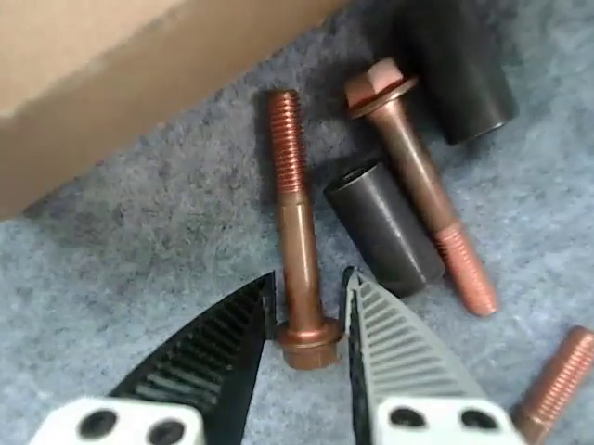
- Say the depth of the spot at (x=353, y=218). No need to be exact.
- About 0.10 m.
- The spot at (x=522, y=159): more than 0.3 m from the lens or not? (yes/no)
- No.
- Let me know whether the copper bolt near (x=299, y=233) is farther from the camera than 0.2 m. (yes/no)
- No.
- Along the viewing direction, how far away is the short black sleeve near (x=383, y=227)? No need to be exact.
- About 0.10 m.
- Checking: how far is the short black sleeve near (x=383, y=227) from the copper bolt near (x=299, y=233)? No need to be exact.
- About 0.02 m.
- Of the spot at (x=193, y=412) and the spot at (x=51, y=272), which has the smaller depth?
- The spot at (x=193, y=412).
